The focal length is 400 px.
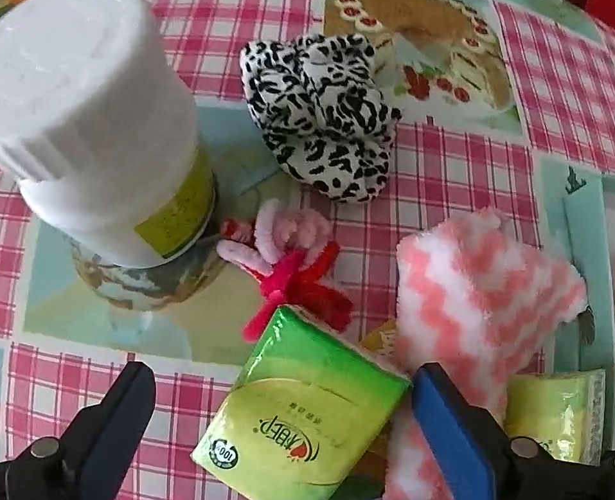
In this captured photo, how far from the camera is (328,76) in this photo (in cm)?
13.5

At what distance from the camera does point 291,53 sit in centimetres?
14.8

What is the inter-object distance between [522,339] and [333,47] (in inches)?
5.66

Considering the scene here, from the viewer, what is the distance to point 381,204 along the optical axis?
168 millimetres

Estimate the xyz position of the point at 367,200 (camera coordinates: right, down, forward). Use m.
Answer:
(0.023, -0.019, 0.153)

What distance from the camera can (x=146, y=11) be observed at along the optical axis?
0.219 ft

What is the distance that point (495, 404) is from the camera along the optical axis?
0.117 m

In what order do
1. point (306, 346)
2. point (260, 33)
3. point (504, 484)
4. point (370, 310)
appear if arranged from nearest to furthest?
point (504, 484)
point (306, 346)
point (370, 310)
point (260, 33)

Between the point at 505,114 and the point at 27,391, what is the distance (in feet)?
0.891

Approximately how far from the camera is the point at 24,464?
0.056 m

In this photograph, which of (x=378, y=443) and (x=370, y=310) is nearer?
(x=378, y=443)

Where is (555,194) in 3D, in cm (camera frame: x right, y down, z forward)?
(13.4, -3.1, 18.1)

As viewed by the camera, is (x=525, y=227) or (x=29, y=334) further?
(x=525, y=227)

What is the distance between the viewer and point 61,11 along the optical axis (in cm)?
6.4

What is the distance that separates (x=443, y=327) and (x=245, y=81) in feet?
0.416

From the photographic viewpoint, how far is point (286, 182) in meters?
0.167

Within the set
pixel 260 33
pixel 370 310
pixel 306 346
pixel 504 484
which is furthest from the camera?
pixel 260 33

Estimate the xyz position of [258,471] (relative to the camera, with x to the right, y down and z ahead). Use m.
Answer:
(-0.014, 0.067, 0.105)

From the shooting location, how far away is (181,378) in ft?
0.461

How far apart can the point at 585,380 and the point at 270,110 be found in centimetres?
16.1

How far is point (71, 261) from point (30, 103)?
0.107 m

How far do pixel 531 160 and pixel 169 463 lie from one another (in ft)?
0.734
